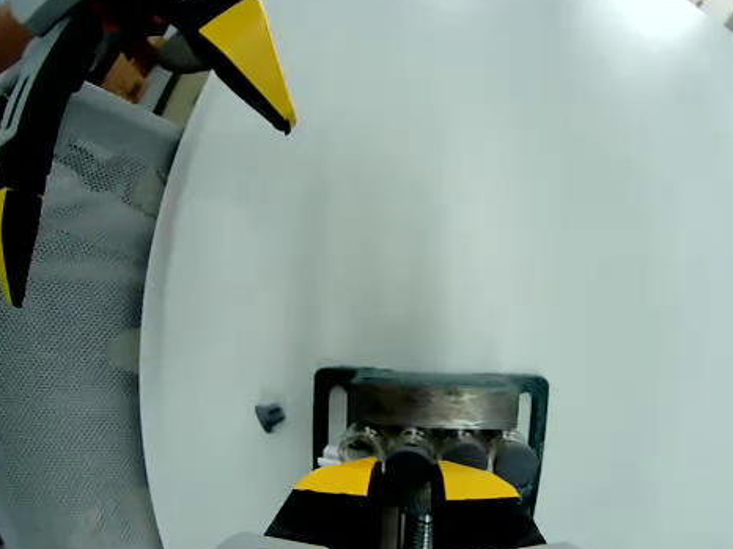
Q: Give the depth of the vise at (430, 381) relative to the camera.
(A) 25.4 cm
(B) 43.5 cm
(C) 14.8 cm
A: C
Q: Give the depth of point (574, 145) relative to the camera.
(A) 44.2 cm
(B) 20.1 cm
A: B
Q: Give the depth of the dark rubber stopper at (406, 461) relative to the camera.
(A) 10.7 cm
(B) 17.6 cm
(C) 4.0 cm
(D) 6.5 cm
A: A
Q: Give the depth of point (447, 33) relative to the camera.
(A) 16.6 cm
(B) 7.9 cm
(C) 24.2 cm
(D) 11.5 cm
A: C
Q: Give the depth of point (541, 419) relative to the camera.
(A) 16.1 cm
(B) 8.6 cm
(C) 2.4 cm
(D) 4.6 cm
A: A
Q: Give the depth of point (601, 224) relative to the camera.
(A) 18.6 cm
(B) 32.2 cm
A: A
